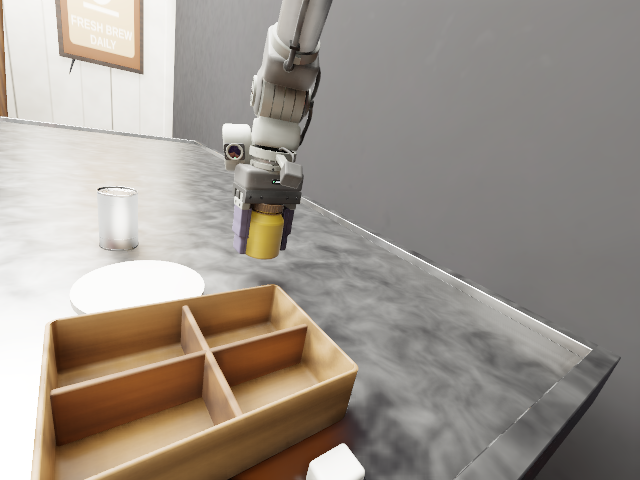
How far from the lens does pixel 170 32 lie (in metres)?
2.721

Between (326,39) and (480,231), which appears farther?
(326,39)

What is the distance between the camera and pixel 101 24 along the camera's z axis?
2.442 m

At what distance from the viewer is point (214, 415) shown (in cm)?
26.2

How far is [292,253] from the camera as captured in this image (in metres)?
0.649

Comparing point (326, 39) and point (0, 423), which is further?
point (326, 39)

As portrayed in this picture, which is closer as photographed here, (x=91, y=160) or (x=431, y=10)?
(x=431, y=10)

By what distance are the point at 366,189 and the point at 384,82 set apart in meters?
0.321

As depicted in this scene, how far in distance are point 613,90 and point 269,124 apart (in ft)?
1.962

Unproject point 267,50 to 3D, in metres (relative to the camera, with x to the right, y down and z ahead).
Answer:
(-0.061, -0.221, 0.372)

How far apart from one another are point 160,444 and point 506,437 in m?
0.297

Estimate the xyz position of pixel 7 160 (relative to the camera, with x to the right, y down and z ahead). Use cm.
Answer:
(-87.4, -22.2, 89.0)

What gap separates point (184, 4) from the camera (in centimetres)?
248.0

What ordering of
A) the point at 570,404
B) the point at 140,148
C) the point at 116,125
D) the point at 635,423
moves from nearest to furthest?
the point at 570,404
the point at 635,423
the point at 140,148
the point at 116,125

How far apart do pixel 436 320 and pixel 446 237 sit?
1.217 ft

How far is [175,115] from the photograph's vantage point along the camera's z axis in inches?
113.76

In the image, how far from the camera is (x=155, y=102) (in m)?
2.849

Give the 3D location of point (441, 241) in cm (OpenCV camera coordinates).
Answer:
(31.8, 0.4, 83.2)

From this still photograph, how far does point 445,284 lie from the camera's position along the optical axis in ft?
2.119

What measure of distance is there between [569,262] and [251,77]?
1.591 metres

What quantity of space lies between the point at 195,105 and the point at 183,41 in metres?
0.617

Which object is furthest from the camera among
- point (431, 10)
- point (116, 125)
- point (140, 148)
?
point (116, 125)

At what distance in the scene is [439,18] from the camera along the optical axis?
80.0cm
